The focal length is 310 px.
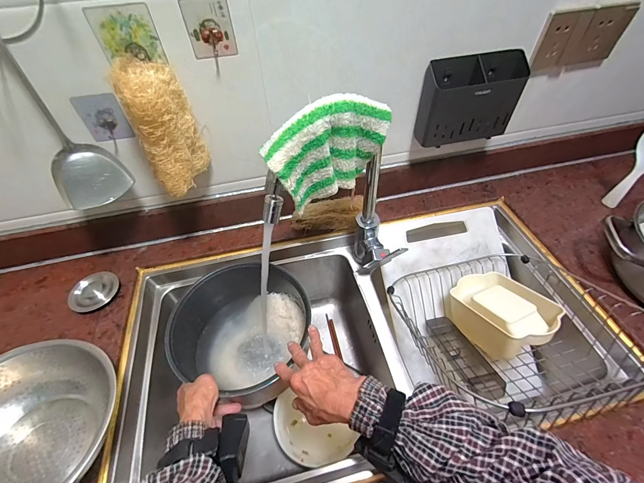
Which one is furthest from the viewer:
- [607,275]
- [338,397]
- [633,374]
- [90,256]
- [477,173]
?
[477,173]

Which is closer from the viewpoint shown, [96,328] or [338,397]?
[338,397]

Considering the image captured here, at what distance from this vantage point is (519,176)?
0.776 metres

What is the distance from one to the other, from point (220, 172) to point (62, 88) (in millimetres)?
245

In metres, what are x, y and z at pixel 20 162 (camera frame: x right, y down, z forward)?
(-0.485, -0.128, 0.499)

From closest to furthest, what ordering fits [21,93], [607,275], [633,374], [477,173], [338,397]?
[338,397] → [21,93] → [633,374] → [607,275] → [477,173]

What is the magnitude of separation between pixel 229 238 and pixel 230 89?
0.295 meters

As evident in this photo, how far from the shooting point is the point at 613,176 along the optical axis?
750 millimetres

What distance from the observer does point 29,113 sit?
1.500 ft

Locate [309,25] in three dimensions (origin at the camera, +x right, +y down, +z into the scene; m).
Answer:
(-0.019, -0.318, 0.455)

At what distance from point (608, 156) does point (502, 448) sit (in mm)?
878

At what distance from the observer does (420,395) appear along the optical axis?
1.110 ft

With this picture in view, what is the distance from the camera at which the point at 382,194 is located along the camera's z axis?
28.32 inches

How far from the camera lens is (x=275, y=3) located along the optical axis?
427 millimetres

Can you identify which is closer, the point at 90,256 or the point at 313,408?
the point at 313,408

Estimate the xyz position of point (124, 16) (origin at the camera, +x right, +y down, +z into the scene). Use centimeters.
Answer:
(-25.5, -29.0, 39.9)

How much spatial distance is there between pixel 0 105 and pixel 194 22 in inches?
11.85

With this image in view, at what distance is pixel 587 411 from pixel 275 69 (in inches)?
26.80

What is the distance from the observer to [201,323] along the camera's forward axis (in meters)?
0.611

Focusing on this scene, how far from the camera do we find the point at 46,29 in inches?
15.31

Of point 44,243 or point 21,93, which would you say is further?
point 44,243

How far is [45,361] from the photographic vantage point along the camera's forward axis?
17.77 inches

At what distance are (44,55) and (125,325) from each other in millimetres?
416
